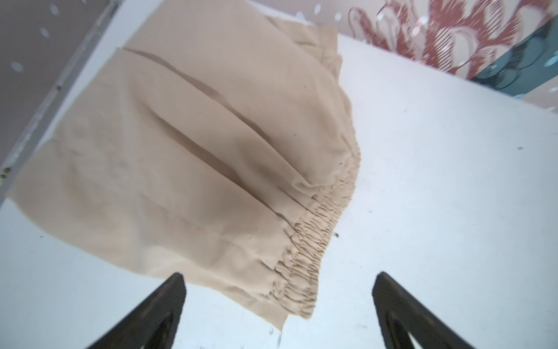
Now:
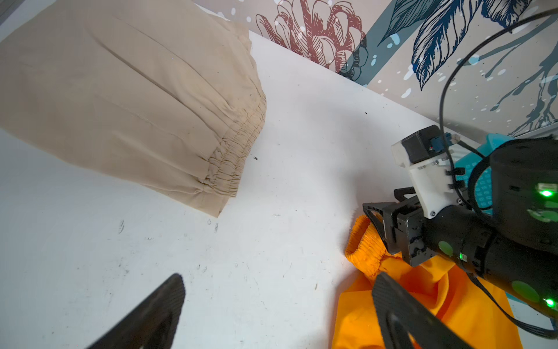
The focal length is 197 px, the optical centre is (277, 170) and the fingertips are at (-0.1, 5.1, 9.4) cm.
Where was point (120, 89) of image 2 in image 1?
[169, 182]
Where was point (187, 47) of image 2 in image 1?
[255, 97]
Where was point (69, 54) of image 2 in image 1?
[118, 136]
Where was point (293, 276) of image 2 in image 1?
out of view
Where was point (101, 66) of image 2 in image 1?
[149, 150]
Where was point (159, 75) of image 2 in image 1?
[217, 149]
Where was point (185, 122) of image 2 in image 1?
[247, 219]
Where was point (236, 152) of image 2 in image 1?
[312, 245]
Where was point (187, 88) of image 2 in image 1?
[252, 165]
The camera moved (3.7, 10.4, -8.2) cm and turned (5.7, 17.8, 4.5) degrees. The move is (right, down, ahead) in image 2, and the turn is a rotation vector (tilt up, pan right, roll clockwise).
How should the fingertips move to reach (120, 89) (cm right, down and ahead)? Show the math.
In image 1: (169, 182)
Lens distortion: small
Corrected for the turn = (169, 182) rotated by (-5.7, -17.8, -4.5) degrees = (69, 222)
Shift in y = 222 - 89 = 133 px
Pixels from centre = 222 - 170 = 52 px
Depth = (focal length * move down - pixels from centre * move ahead) / shift = (197 * 10.4 - 52 * (-8.2)) / 133 = (2048.8 - (-426.4)) / 133 = 2475.2 / 133 = 18.6 cm
Right of the camera ~ -14.9 cm
Down from the camera ~ -7.1 cm
Offset = (right, down, depth) - fingertips = (-14.9, -7.1, 18.6) - (-0.1, 5.1, 9.4) = (-14.8, -12.2, 9.2) cm
Would closing now pinch that exact spot? no
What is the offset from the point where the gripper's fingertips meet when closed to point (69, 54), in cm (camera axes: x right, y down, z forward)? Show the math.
In image 1: (118, 136)
Lens distortion: small
Corrected for the turn = (118, 136) rotated by (-5.7, -17.8, -4.5) degrees = (-22, 167)
Shift in y = 167 - 54 = 113 px
Pixels from centre = 167 - 170 = -3 px
Depth = (focal length * move down - pixels from centre * move ahead) / shift = (197 * 10.4 - (-3) * (-8.2)) / 113 = (2048.8 - 24.6) / 113 = 2024.2 / 113 = 17.9 cm
Right of the camera ~ -19.0 cm
Down from the camera ~ -9.8 cm
Offset = (right, down, depth) - fingertips = (-19.0, -9.8, 17.9) - (-0.1, 5.1, 9.4) = (-18.9, -14.9, 8.5) cm
Would closing now pinch that exact spot? no
